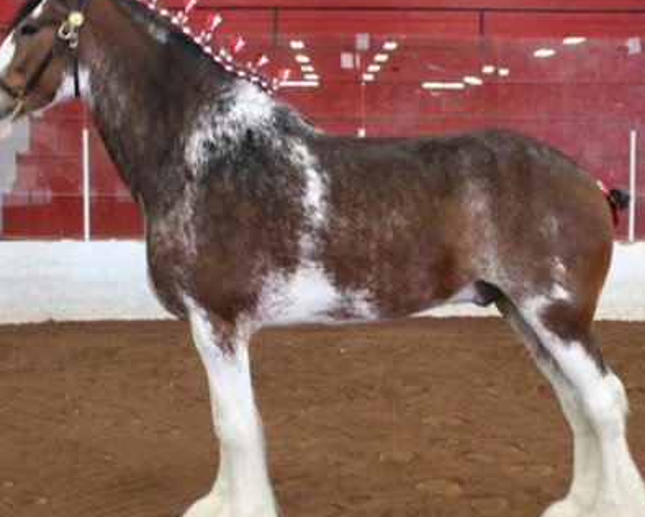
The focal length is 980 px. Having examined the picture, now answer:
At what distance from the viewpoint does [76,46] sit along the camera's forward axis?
3.50 m

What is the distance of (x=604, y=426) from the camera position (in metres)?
3.30

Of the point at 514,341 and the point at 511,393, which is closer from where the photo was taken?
the point at 511,393

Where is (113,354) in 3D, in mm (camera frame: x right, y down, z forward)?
(-1507, 693, 7150)

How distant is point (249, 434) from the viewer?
10.8 feet

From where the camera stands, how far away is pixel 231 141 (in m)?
3.32

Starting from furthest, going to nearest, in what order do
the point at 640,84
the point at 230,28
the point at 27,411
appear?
the point at 230,28
the point at 640,84
the point at 27,411

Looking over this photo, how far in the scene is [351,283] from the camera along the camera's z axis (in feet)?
10.7

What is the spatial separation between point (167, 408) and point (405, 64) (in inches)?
170

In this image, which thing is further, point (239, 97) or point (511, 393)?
point (511, 393)

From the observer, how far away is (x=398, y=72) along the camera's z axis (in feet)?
28.5

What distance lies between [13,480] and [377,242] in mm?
2103

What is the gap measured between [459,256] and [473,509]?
1.15m

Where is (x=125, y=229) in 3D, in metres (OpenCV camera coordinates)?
(-1.72, -0.25, 8.63)

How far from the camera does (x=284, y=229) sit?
323cm

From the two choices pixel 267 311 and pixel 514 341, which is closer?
pixel 267 311

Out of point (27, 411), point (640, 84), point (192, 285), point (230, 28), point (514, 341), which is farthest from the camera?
point (230, 28)

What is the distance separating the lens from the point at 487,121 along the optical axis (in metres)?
8.71

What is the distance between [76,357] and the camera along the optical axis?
7.05 metres

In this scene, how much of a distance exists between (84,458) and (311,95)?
4.69 metres

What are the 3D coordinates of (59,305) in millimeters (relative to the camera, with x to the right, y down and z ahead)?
(-2282, 406, 8622)

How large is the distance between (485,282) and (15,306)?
6.12 metres

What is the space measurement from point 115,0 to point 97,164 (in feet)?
17.2
